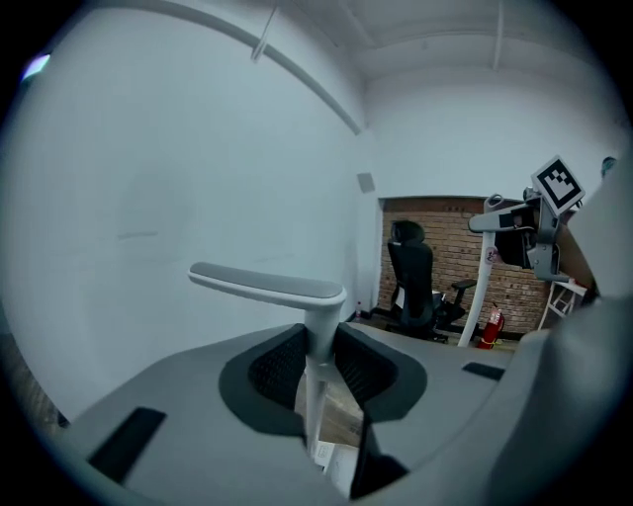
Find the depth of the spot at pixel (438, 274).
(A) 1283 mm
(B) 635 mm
A
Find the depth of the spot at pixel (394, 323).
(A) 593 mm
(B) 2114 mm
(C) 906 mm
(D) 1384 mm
D
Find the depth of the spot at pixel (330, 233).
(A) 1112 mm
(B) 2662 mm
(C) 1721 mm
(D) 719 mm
A
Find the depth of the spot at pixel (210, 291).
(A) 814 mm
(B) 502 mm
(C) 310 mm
B
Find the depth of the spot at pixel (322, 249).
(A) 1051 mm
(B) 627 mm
A
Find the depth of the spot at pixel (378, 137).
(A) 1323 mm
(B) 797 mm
A
